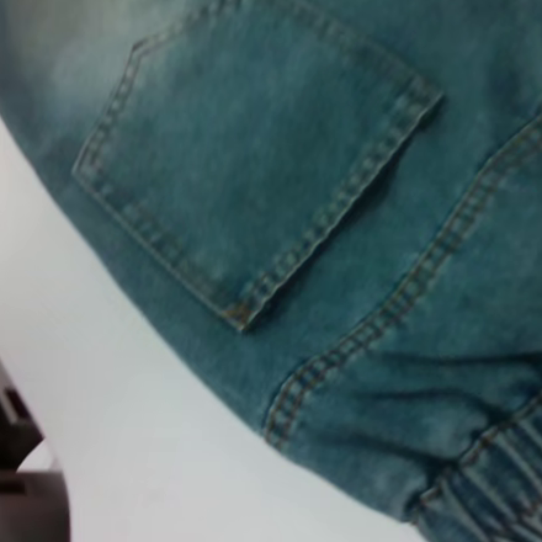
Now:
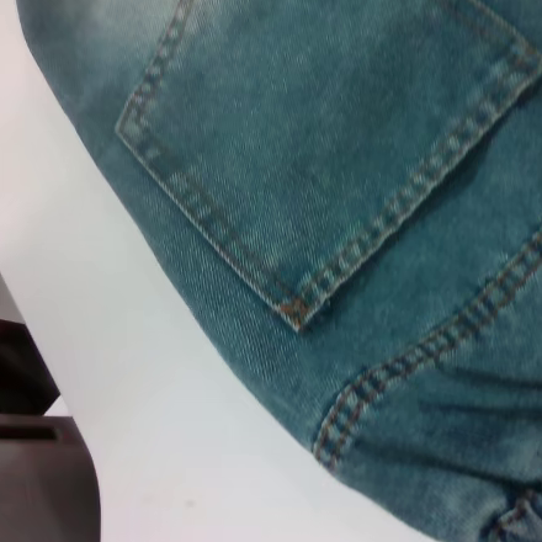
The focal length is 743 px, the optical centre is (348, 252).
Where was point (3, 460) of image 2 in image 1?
out of view
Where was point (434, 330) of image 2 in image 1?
[361, 323]
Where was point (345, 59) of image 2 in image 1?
[273, 100]
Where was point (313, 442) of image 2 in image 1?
[262, 427]
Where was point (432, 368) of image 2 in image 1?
[363, 356]
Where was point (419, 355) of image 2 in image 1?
[351, 346]
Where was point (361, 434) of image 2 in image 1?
[304, 417]
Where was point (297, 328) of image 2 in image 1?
[241, 328]
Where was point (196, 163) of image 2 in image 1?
[147, 195]
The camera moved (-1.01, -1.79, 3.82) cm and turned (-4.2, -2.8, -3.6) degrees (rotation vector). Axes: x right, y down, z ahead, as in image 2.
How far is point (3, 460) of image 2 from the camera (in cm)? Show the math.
Same point in image 1: out of view, so can't triangulate
Depth by eye ≈ 59.5 cm
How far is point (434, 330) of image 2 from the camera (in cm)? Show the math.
Same point in image 1: (361, 323)
Lens distortion: small
With the camera's turn undone = (361, 323) rotated by (4.2, 2.8, 3.6) degrees = (394, 270)
Shift in y = 270 − 330 = -60 px
Pixels from centre = 270 − 252 = 18 px
Depth = (focal length × move down − pixels from centre × move ahead) ÷ shift = (743 × (-1.79) − 18 × 3.82) ÷ (-60) = (-1329.97 − 68.76) ÷ (-60) = -1398.73 ÷ (-60) = 23.3 cm
